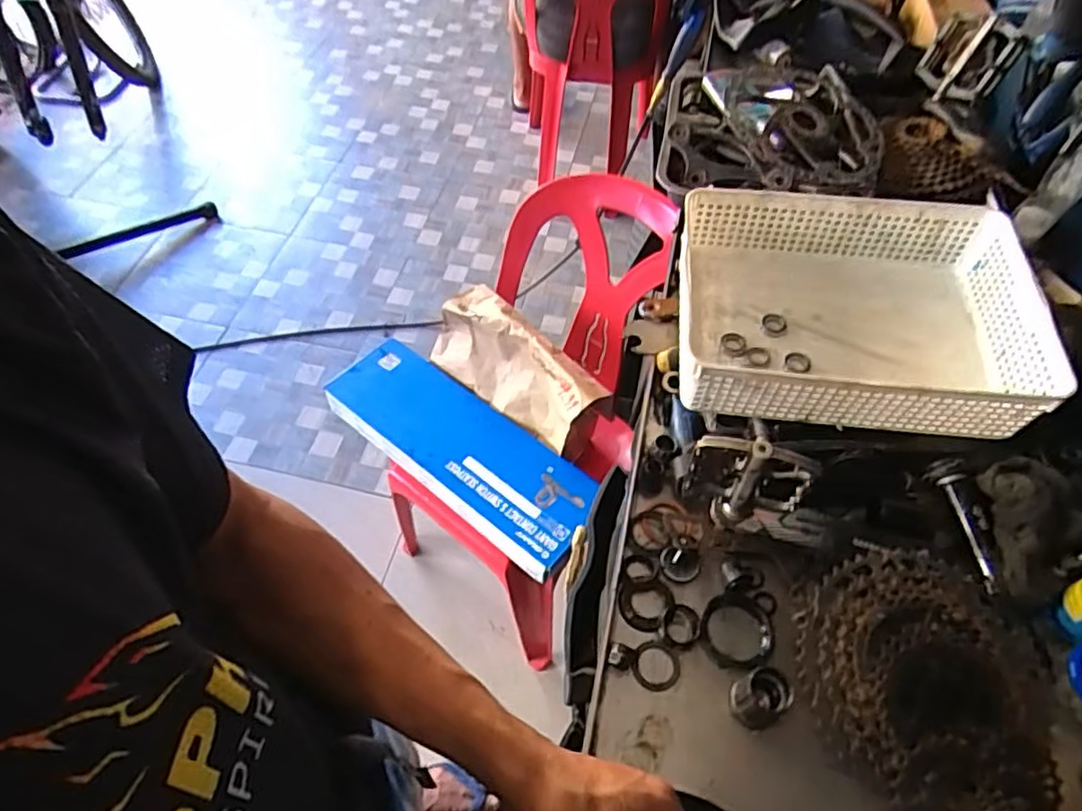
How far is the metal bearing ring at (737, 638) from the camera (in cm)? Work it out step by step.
Edge pixels: (738, 593), (739, 670)
Actual size ≈ 6.5 cm
Apparent size = √((739 - 738)² + (670 - 593)²) = 77 px
Focal length ≈ 660 px
Distance from the camera = focal length · actual size / apparent size = 660 · 6.5 / 77 = 55.7 cm
